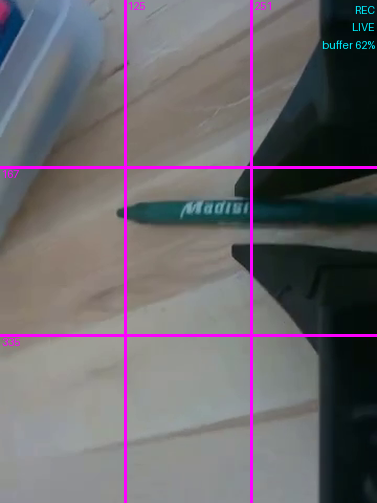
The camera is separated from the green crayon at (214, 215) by 9 cm.
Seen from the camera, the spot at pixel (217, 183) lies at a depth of 10 cm.
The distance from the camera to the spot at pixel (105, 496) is 10 cm.
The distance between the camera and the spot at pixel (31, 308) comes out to 11 cm.
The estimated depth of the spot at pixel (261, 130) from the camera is 10 cm.
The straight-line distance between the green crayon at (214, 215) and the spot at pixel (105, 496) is 9 cm.
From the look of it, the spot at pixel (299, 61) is 10 cm from the camera.
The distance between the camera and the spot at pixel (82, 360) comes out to 10 cm.
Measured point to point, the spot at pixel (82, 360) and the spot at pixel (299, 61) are 11 cm apart.
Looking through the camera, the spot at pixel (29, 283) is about 11 cm away.
